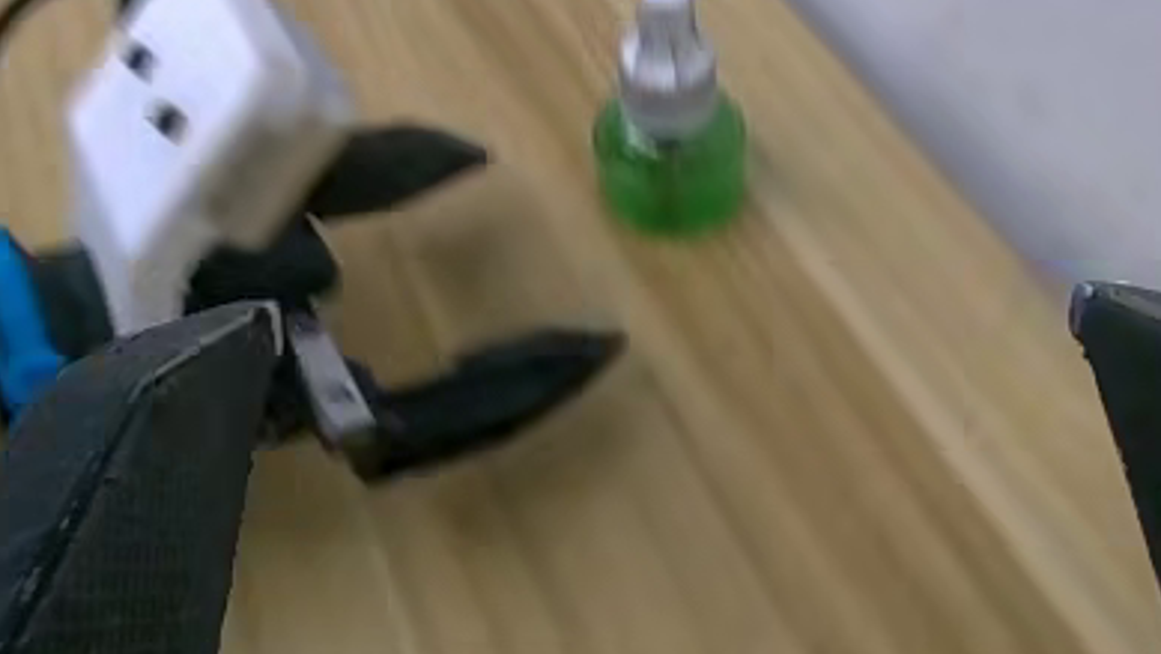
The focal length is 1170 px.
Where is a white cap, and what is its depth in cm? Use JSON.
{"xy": [673, 94], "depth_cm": 31.1}
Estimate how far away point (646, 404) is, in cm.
30.9
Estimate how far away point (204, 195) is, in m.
0.215
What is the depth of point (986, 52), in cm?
34.2
